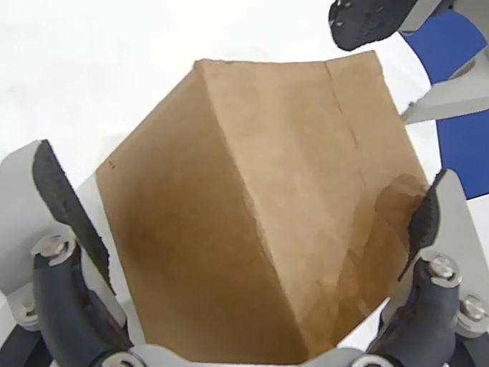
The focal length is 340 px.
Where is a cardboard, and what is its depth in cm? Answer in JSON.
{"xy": [262, 200], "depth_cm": 8.7}
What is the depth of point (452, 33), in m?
0.871
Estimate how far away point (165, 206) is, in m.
0.107
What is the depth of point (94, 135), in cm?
15.1
